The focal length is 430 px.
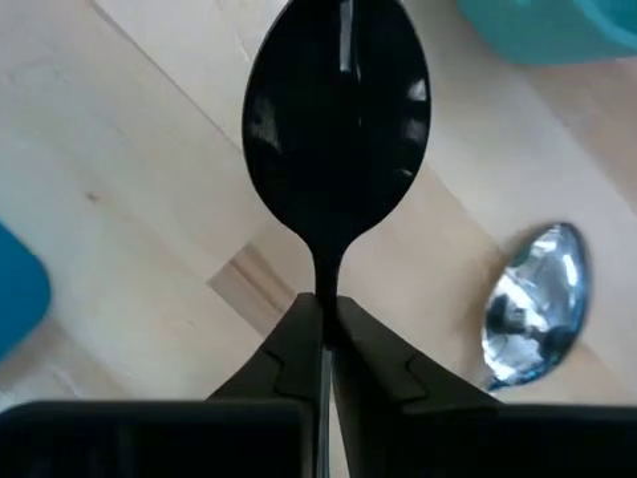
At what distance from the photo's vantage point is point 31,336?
15.6 centimetres

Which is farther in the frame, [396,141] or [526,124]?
[526,124]

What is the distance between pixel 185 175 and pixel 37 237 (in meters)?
0.059

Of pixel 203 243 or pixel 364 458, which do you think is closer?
pixel 364 458

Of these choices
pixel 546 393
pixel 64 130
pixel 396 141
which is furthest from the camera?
pixel 546 393

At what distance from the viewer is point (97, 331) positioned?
0.157 metres

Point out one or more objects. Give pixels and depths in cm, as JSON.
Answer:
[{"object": "silver spoon", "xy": [538, 304], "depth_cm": 16.3}, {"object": "black spoon", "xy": [339, 112], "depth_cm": 9.2}]

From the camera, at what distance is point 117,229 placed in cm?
15.1

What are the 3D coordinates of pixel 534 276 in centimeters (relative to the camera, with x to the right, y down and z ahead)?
(7.8, 1.4, 16.3)

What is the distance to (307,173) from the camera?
95 mm

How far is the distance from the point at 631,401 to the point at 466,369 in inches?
2.70

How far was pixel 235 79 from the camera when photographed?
145 mm

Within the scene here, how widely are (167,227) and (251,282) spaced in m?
0.036

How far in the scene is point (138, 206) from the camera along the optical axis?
0.150 metres

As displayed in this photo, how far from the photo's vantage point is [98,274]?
15.4 centimetres

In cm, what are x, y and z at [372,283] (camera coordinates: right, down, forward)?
(1.9, 1.7, 16.2)

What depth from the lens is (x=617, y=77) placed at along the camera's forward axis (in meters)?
0.156
